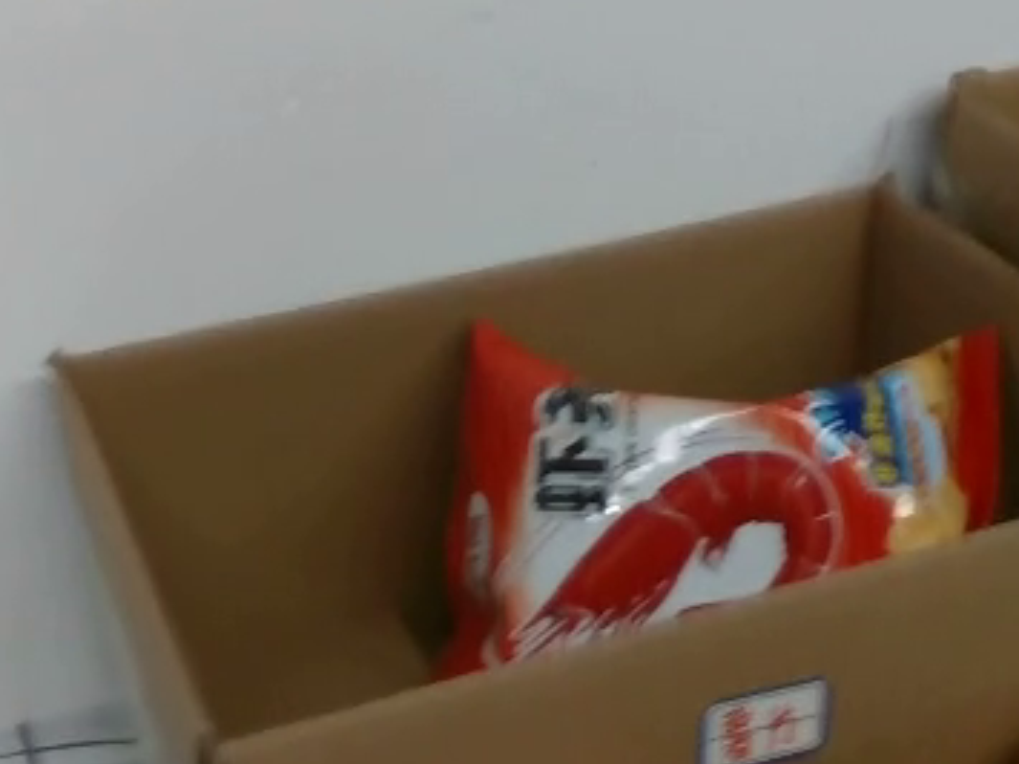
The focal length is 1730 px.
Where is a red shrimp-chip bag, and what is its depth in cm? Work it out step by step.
Pixel: (612, 512)
Edges: (453, 501), (993, 507)
Apparent size = √((993 − 453)² + (507 − 501)²) = 540 px
Actual size ≈ 17.4 cm
Distance from the camera = focal length × actual size ÷ apparent size = 1730 × 17.4 ÷ 540 = 55.7 cm
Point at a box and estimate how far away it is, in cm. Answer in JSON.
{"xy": [268, 460], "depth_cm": 57.9}
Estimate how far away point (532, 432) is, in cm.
53.0
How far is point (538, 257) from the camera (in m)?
0.594
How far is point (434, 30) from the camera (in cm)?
54.2
